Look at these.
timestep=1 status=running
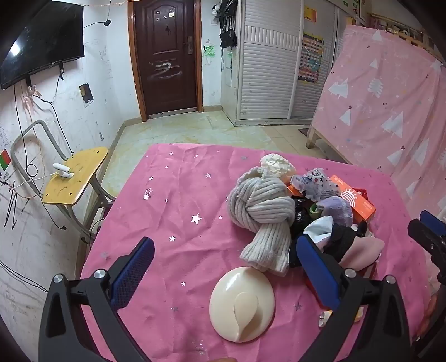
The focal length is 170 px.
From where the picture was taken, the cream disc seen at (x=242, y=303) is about 11.8 cm away.
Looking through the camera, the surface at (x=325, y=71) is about 158.6 cm away.
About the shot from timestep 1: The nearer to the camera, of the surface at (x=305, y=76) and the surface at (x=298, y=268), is the surface at (x=298, y=268).
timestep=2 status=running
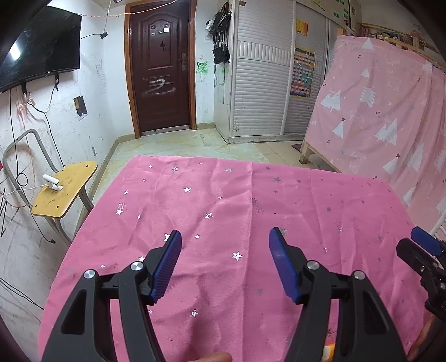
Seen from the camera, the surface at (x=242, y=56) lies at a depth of 133.1 cm.
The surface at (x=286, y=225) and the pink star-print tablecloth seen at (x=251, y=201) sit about 5.6 cm from each other.
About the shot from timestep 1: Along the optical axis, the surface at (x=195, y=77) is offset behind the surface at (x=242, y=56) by 59.0 cm.
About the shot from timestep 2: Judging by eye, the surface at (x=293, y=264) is 7.8 cm from the camera.
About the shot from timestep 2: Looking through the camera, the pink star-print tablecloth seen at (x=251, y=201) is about 22.1 cm away.
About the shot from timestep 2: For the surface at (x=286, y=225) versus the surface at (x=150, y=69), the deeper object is the surface at (x=150, y=69).
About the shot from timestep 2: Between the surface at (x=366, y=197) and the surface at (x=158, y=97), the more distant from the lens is the surface at (x=158, y=97).
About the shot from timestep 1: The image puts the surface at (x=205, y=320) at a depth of 12.8 cm.
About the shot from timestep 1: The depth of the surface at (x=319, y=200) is 18.0 cm.
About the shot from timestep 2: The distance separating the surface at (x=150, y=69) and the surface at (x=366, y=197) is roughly 243.8 cm.
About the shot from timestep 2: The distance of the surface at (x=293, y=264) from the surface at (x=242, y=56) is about 187.4 cm.
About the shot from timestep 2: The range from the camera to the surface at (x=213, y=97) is 210.5 cm.
